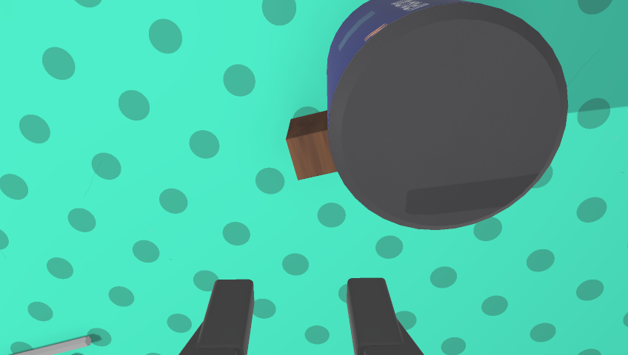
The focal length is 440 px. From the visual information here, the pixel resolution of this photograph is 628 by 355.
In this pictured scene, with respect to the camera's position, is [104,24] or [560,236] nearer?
[104,24]

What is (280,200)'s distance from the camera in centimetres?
27.0

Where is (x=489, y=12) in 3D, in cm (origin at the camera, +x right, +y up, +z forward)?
(4.9, 4.6, 12.3)

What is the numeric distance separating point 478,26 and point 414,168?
0.148 ft

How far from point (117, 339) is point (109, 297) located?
0.038 m

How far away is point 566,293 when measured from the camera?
0.294 m

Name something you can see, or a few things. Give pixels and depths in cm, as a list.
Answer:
- can (441, 109): 13.2 cm
- block (310, 146): 21.7 cm

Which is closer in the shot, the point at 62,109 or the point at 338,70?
the point at 338,70

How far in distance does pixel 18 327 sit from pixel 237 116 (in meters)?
0.231

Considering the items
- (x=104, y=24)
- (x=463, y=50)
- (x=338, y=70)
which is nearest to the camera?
(x=463, y=50)

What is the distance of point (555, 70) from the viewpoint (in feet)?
0.420

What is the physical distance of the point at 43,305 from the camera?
0.309 metres

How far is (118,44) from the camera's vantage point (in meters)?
0.234

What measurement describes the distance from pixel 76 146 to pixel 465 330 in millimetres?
279

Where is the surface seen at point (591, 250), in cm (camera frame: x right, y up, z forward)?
(17.6, -4.6, 28.0)

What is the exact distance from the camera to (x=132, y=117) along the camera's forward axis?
250mm

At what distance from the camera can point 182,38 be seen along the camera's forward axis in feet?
0.761

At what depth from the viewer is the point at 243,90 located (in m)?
0.243
